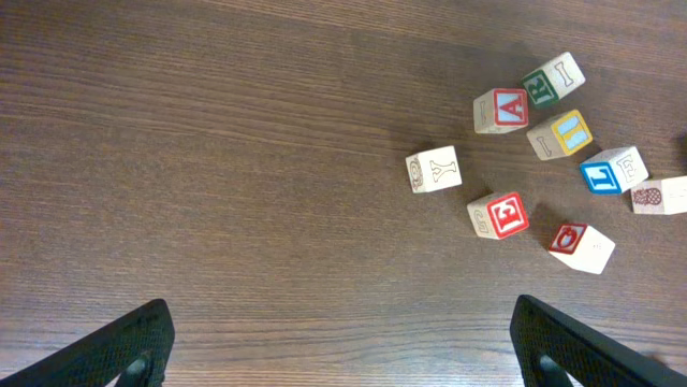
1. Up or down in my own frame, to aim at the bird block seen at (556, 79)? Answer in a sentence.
Pointing the TCP at the bird block seen at (556, 79) means moving it in the image up.
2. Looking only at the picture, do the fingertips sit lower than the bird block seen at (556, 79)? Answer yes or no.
Yes.
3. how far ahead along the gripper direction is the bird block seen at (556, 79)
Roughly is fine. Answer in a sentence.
Only counting the approach direction, the bird block seen at (556, 79) is forward of the fingertip plane by 23 cm.
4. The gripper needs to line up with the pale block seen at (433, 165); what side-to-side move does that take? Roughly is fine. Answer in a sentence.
The lateral move that lines the hand up with the pale block seen at (433, 165) is 7 cm right.
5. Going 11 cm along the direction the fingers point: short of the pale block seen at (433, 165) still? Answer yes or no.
Yes.
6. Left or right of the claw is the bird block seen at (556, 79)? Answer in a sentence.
To reach the bird block seen at (556, 79), the hand has to go right.
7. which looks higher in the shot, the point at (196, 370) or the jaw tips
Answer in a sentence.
In the shot, the jaw tips appear higher than the point at (196, 370).
